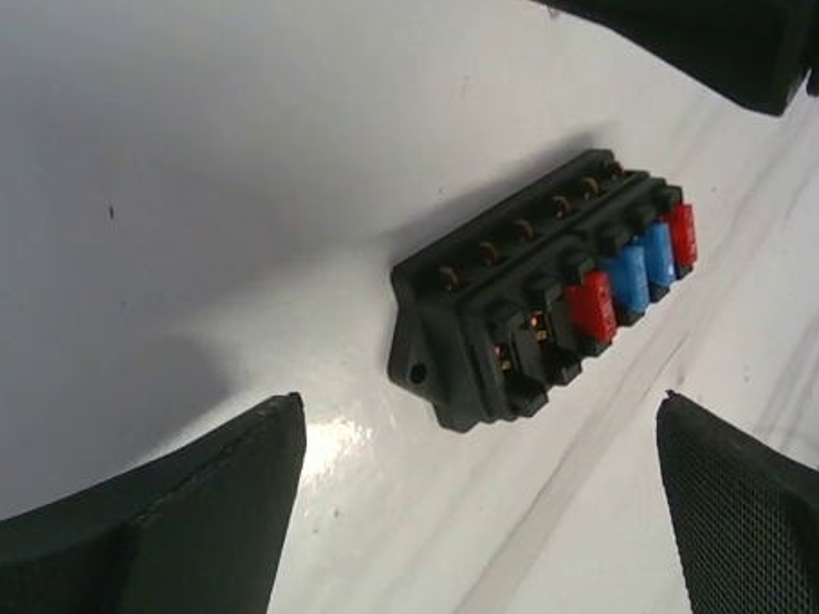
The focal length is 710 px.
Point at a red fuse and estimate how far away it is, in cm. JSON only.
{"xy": [594, 316], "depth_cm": 19.3}
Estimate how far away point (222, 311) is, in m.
0.15
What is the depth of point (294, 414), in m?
0.15
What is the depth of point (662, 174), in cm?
27.0
